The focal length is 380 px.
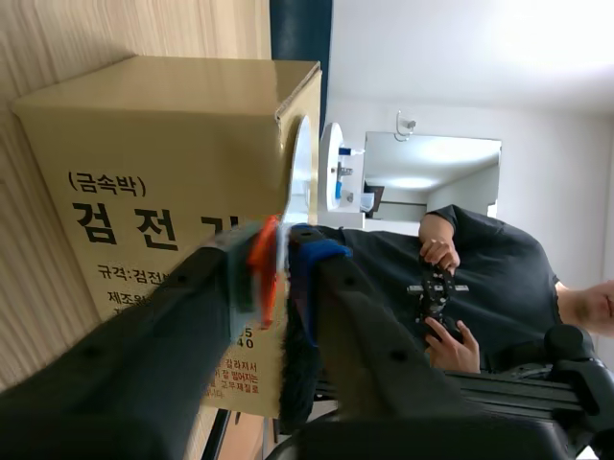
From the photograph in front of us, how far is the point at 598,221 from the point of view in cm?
244.6

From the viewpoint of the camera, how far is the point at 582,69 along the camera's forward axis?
1949mm

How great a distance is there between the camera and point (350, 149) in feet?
8.64

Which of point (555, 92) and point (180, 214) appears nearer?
point (180, 214)

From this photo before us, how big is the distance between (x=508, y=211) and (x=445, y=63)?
1.11 metres

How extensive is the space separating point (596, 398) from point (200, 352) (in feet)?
3.11

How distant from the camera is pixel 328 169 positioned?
2397 millimetres

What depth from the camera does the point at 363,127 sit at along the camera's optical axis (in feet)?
8.79

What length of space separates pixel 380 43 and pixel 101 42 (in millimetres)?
2017

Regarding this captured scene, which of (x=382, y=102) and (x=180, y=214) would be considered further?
(x=382, y=102)

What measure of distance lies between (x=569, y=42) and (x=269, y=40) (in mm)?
1880

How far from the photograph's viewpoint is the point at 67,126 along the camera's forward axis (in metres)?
0.13

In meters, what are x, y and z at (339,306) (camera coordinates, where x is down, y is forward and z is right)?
(0.017, 0.081, 0.006)

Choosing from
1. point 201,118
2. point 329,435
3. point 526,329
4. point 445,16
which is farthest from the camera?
point 445,16

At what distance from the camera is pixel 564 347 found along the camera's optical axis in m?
0.88

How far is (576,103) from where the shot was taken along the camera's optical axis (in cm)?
234.3

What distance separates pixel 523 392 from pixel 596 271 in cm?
218.0

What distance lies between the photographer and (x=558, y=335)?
0.91 m

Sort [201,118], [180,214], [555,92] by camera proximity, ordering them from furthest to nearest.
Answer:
[555,92] → [180,214] → [201,118]

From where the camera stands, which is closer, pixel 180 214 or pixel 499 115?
pixel 180 214

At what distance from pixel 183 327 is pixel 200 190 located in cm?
6.7

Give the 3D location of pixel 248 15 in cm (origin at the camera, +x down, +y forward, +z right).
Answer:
(-22.6, 39.6, -6.8)

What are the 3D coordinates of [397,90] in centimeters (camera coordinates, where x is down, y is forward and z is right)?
(-90.7, 247.0, 56.0)
